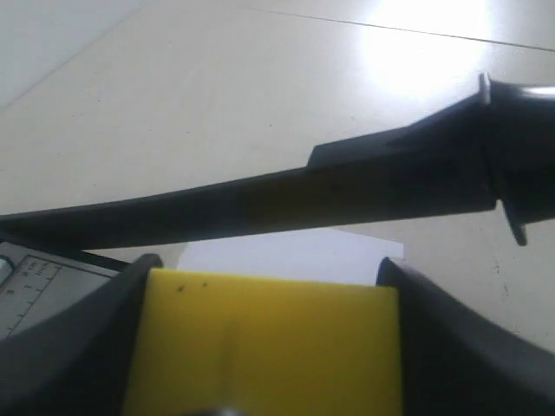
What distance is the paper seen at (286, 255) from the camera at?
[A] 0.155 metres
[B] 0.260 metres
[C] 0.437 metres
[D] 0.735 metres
B
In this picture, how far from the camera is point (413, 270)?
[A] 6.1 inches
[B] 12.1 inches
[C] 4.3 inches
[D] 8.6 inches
C
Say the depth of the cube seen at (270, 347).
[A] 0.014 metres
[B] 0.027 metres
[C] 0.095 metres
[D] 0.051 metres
C
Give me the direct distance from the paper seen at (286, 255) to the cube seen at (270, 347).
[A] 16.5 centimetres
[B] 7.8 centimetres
A
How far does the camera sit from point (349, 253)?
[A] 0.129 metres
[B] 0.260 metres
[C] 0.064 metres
B
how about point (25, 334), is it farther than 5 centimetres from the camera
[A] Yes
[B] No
A
